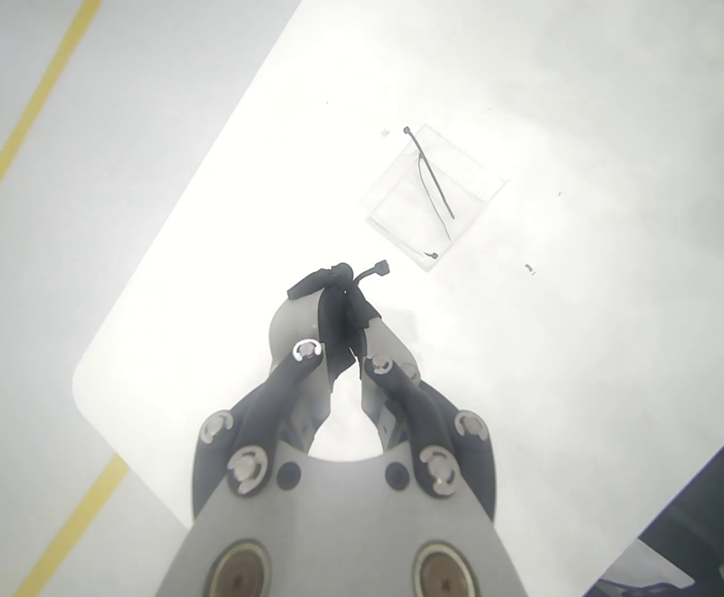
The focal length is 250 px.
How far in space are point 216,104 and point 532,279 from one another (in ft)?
1.548

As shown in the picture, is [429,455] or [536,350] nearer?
[429,455]

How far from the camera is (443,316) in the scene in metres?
0.262

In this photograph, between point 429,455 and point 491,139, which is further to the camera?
point 491,139

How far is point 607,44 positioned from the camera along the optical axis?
0.794 ft

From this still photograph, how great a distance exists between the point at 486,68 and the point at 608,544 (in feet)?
1.552

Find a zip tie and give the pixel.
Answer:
(375, 267)

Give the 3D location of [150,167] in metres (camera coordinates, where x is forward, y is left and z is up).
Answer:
(0.388, 0.304, 0.199)

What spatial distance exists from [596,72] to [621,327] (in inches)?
9.66

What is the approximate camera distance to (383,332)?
10.9 cm

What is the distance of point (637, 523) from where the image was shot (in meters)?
0.225

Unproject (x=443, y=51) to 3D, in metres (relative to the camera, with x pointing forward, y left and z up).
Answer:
(0.271, -0.103, 0.264)

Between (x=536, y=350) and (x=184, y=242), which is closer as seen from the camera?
(x=536, y=350)

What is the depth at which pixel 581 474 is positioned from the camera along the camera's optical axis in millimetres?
234

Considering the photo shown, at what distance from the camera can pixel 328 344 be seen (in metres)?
0.109

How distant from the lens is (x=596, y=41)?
24.4 centimetres

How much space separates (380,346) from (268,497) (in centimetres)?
6.0

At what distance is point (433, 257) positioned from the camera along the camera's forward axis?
266 mm
